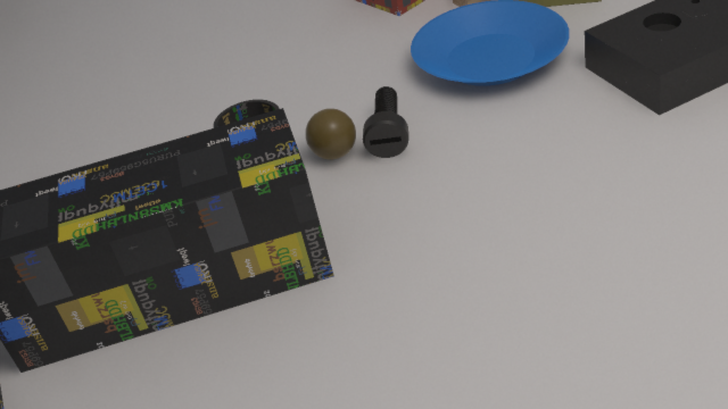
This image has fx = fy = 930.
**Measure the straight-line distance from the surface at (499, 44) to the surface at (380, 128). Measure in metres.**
0.189 meters

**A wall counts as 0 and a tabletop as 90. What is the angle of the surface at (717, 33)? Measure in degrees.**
90°

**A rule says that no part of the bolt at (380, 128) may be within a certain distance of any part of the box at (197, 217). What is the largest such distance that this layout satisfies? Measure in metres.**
0.073 meters

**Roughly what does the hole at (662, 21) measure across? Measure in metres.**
0.031 meters

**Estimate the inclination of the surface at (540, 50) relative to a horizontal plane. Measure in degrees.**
30°

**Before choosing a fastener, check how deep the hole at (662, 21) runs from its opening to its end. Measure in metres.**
0.011 meters

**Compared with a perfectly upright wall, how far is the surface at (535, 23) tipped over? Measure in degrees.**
56°

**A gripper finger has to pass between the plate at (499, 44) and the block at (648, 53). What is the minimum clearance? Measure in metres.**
0.016 meters

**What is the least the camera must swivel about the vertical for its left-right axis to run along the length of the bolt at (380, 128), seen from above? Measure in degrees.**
88°

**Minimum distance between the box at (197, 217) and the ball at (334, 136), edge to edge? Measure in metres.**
0.054 meters

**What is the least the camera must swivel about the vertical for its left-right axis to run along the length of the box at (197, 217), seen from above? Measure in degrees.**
15°

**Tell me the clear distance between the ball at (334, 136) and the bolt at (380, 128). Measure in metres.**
0.006 meters

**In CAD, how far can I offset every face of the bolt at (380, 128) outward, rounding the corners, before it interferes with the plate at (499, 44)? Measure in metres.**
0.036 meters

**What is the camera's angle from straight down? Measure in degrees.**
51°

